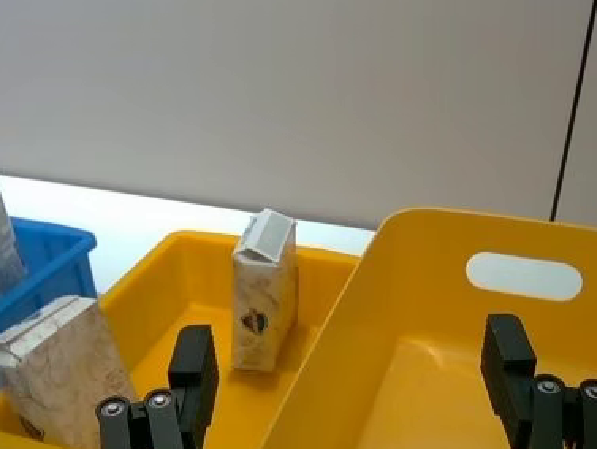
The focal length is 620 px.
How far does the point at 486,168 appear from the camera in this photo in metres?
0.523

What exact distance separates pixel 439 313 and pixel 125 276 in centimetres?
23.1

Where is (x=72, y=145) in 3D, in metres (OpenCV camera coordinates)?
(-0.246, -0.085, 0.698)

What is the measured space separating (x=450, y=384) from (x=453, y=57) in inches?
9.94

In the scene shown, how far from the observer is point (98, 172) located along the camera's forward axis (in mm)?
703

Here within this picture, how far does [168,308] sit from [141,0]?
0.909ft

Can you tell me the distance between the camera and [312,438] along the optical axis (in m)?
0.310

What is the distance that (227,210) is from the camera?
0.664 m

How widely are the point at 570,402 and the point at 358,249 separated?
43.3 centimetres

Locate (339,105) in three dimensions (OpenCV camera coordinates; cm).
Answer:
(3.6, -10.2, 54.9)

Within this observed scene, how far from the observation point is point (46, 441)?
34.7 cm

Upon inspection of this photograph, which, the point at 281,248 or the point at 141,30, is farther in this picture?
the point at 141,30

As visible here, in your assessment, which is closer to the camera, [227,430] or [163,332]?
[227,430]

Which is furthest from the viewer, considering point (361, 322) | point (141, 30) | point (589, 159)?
point (141, 30)

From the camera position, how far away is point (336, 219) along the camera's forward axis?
0.608m

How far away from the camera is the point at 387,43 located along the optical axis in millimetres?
508

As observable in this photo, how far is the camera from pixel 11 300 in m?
0.436

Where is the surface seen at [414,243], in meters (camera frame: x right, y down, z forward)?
(0.076, 0.013, 0.409)

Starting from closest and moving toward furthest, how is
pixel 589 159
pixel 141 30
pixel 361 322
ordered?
pixel 361 322 → pixel 589 159 → pixel 141 30

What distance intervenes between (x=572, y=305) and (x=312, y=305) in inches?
7.48

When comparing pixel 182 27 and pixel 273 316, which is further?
pixel 182 27

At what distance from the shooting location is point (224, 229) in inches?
25.00

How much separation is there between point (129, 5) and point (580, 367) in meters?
0.483
